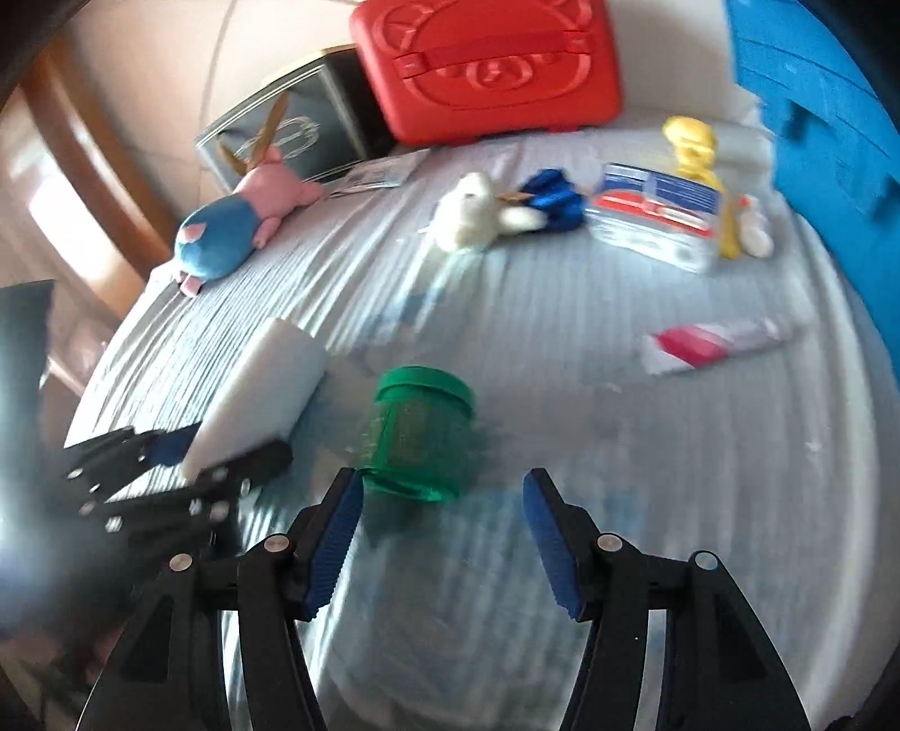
A robot computes the horizontal offset from the pink tube to the green jar in image pixels, with x increasing rightward. Is that offset negative or positive?
Answer: negative
Which direction word would guide someone correctly about where the pink tube is relative to the green jar, left or right?
Answer: right
